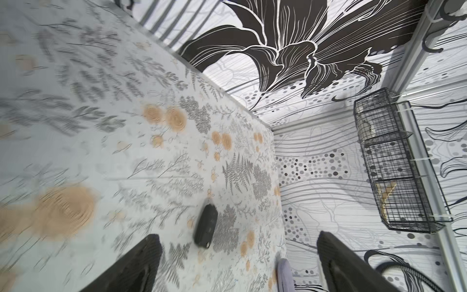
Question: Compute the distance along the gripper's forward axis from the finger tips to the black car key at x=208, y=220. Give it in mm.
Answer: approximately 148 mm

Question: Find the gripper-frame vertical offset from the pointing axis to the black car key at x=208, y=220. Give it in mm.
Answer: down 159 mm

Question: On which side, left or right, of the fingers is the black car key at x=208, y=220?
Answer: left

